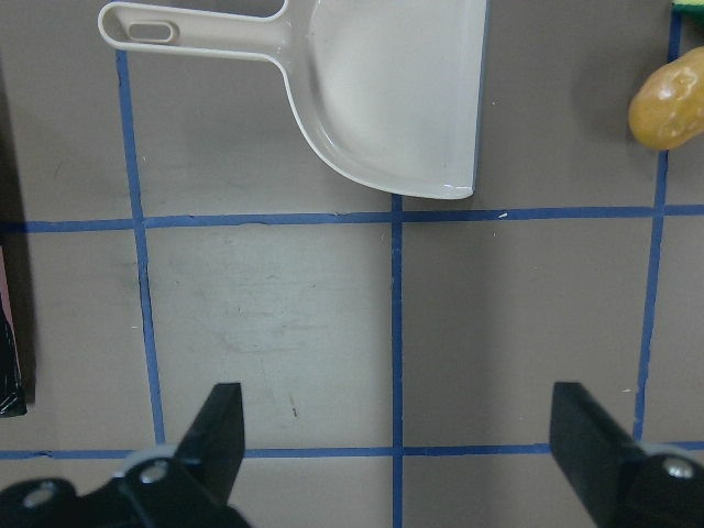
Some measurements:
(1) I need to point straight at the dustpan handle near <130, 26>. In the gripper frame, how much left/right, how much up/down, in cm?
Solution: left by 18.2 centimetres, up by 16.1 centimetres
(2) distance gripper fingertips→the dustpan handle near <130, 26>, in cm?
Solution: ~34.3 centimetres
